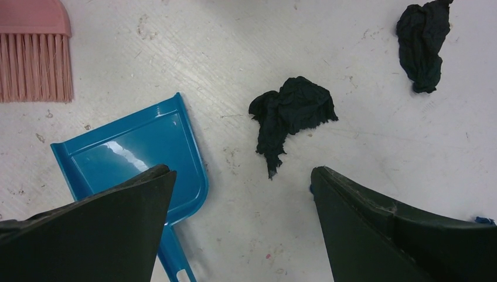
**What distance lies between the pink brush and the tips of the gripper in mm? A rough figure will do. Write numbers in words.**
two hundred fifty millimetres

**How far do the fingertips need to slide left or right to match up with the blue dustpan in mm? A rough figure will do. Write numbers in words.**
ninety-four millimetres to the left

**How far to go forward till I'm level with the blue dustpan in mm? A rough figure will do. Write numbers in words.**
seventy-nine millimetres

